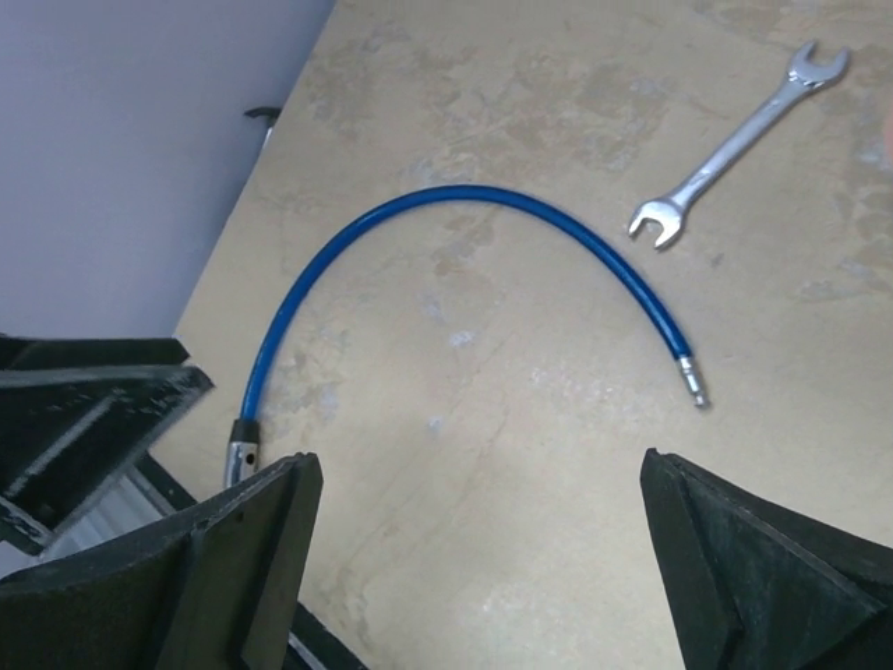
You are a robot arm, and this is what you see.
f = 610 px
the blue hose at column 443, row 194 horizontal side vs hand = left
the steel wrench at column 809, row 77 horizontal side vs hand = right
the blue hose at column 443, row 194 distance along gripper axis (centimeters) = 34.7
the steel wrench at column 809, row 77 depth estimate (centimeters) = 38.5
